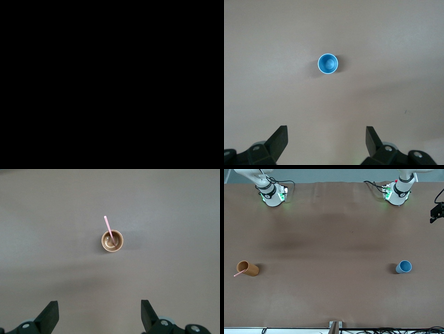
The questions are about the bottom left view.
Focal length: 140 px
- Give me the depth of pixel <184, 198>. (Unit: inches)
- I'd say 24.7 in.
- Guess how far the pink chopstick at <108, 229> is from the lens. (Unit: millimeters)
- The pink chopstick at <108, 229> sits about 511 mm away.
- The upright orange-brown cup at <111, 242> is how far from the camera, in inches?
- It's 24.9 in away.
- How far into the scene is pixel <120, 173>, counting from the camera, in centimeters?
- I'd estimate 61.7 cm.
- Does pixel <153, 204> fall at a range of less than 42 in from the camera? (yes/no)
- Yes.
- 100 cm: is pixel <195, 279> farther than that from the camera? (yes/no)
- No.
